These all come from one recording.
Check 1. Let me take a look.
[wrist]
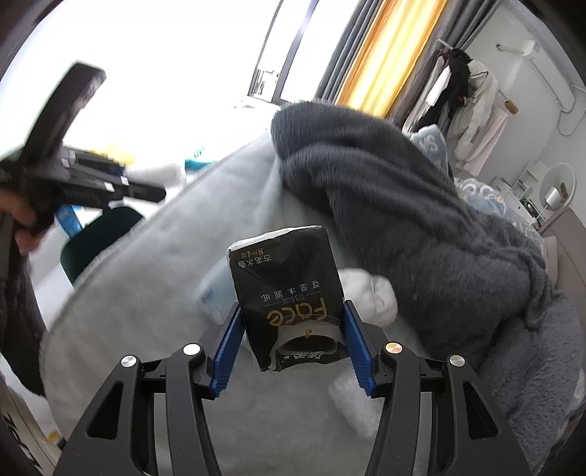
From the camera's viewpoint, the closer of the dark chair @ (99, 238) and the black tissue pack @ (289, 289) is the black tissue pack.
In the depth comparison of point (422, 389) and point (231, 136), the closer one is point (422, 389).
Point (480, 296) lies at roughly 187 mm from the camera.
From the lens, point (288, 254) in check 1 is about 110 mm away.
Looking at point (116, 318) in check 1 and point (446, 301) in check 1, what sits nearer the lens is point (116, 318) in check 1.
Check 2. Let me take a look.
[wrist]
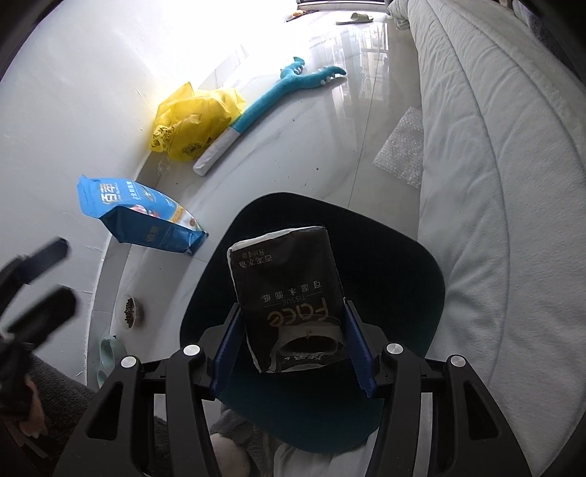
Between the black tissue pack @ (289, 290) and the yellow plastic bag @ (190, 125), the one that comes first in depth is the black tissue pack.
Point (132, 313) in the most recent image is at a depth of 583 mm.
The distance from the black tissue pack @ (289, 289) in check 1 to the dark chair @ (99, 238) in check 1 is 536 mm.
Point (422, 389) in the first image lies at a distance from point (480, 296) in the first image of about 212 mm.
